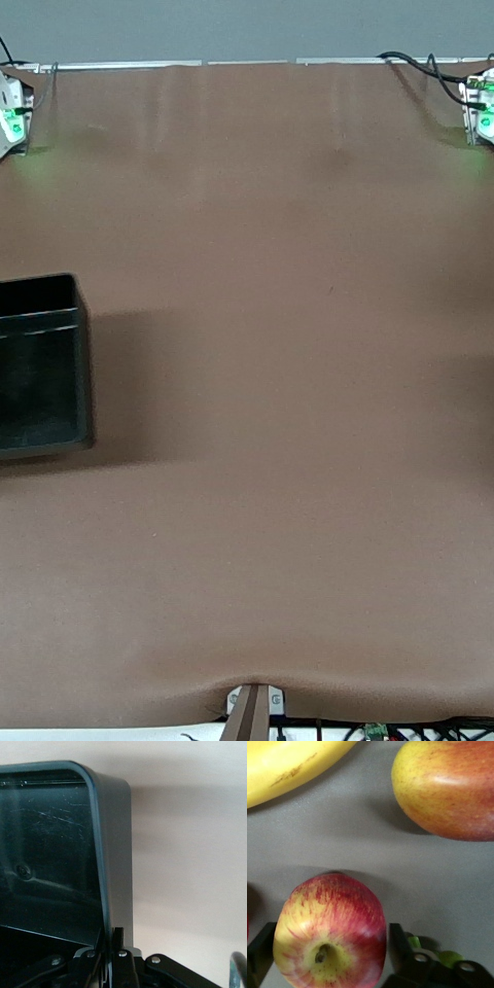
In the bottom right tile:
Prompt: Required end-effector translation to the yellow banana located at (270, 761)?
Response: 3.4cm left, 11.7cm up, 2.7cm back

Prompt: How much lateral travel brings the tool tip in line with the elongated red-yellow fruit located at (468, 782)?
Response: 6.8cm right

